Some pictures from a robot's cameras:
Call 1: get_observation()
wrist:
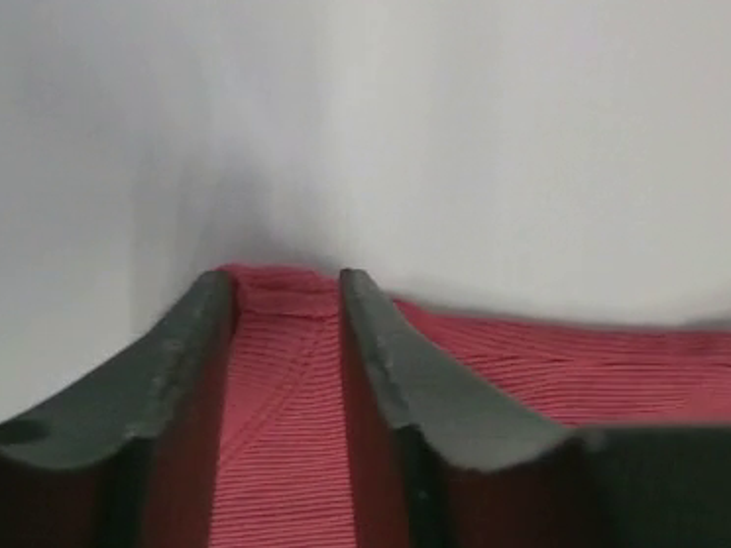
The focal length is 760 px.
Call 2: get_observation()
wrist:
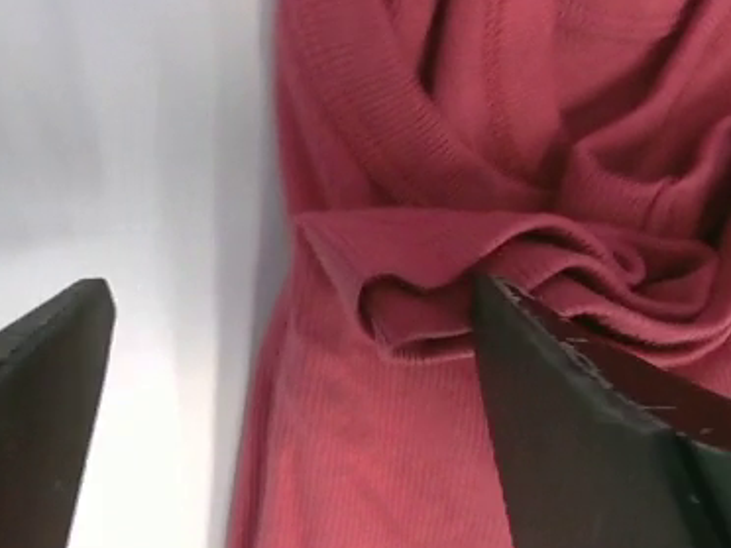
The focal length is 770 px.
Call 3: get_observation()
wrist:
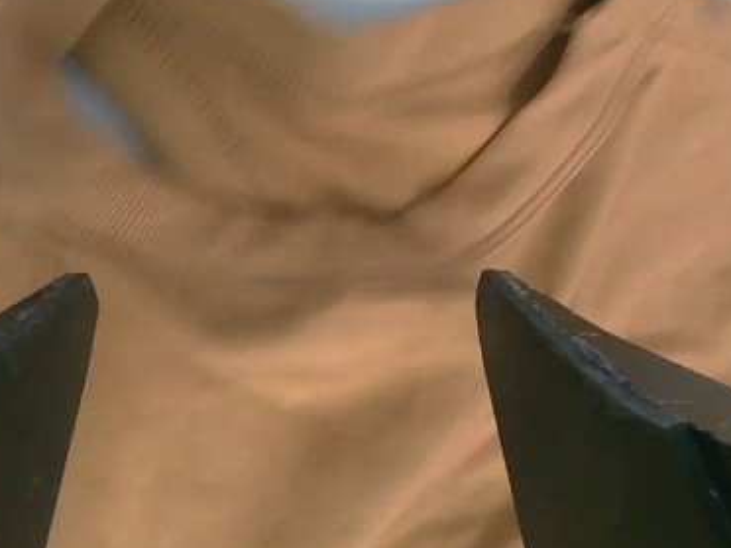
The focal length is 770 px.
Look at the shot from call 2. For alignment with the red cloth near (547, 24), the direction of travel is right.
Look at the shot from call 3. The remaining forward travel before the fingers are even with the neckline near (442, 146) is 2.6 inches.
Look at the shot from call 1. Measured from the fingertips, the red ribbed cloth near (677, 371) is 4.8 inches away.
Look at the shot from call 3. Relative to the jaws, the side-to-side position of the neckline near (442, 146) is 1.7 inches to the right.
